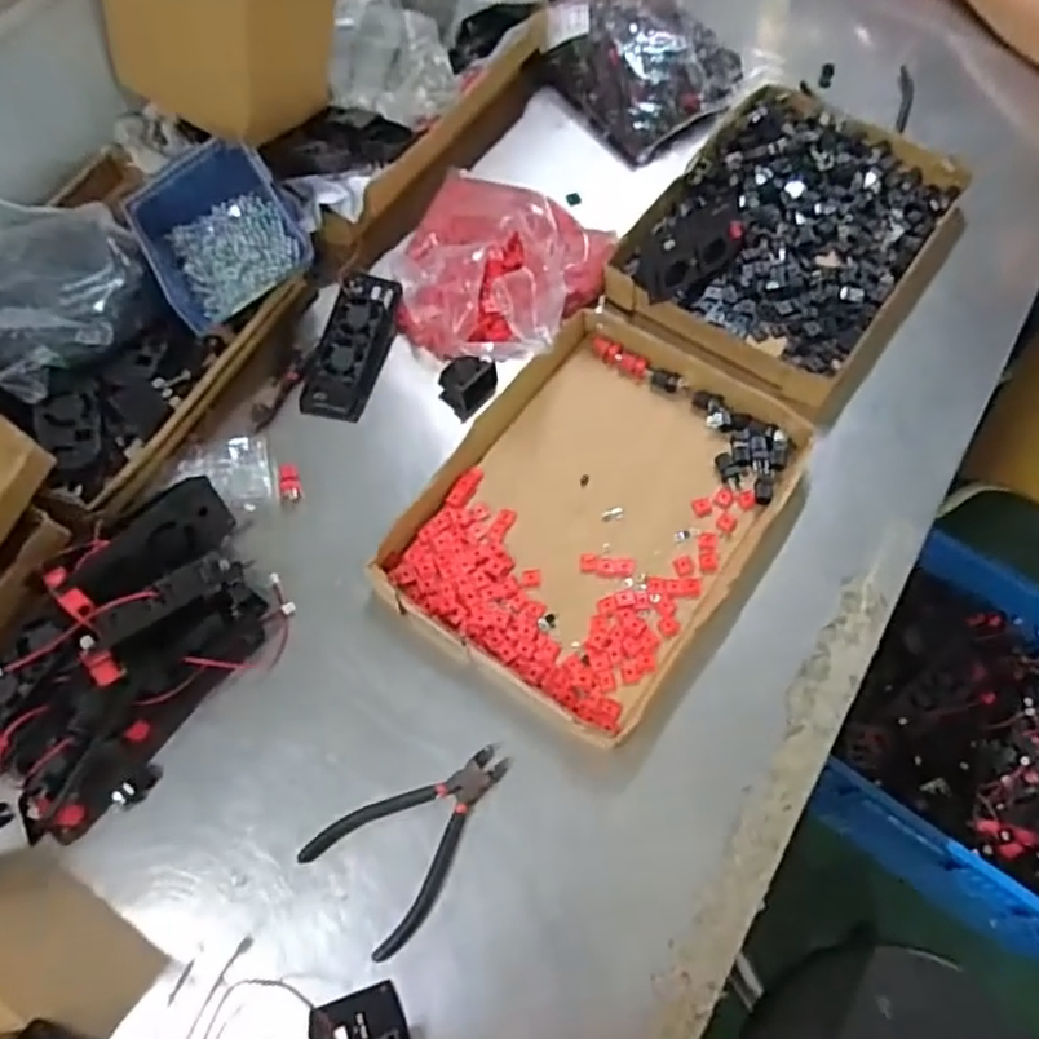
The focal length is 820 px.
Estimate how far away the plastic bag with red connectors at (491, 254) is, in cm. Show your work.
Edge pixels: (394, 263), (607, 263)
Real span across the line of sight ≈ 19.3 cm
Span in pixels = 607 - 394 = 213 px
Distance from the camera = focal length × real span / span in pixels = 820 × 19.3 / 213 = 74.3 cm
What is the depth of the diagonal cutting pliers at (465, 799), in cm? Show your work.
Edge pixels: (494, 744), (372, 960)
Real span across the line of sight ≈ 16.9 cm
Span in pixels = √((494 - 372)² + (960 - 744)²) = 248 px
Distance from the camera = focal length × real span / span in pixels = 820 × 16.9 / 248 = 55.9 cm
